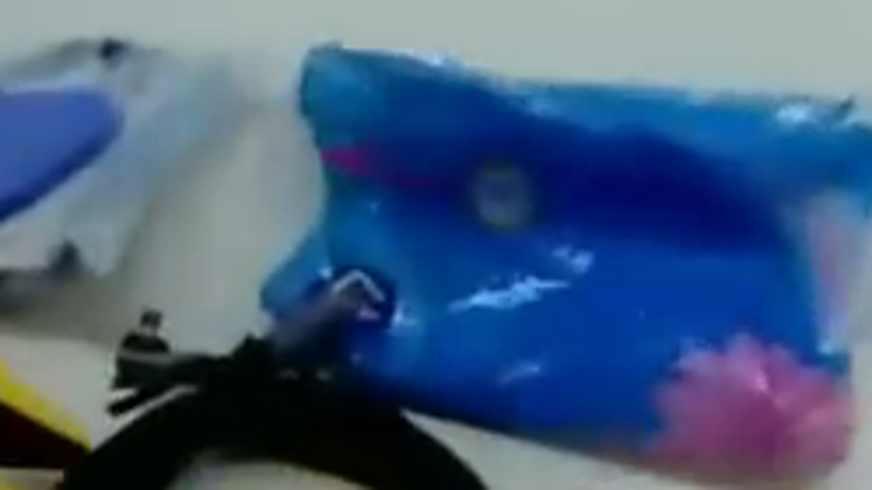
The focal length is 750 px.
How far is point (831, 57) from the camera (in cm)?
20.9
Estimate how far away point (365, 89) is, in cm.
15.8
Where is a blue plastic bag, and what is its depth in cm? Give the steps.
Pixel: (614, 271)
Opposite edges: (545, 435), (609, 88)
Span in the image = sqrt((609 - 545)**2 + (435 - 88)**2) = 353 px
Actual span ~ 7.4 cm
Depth = focal length * actual span / span in the image = 750 * 7.4 / 353 = 15.7 cm
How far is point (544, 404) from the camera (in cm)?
14.2
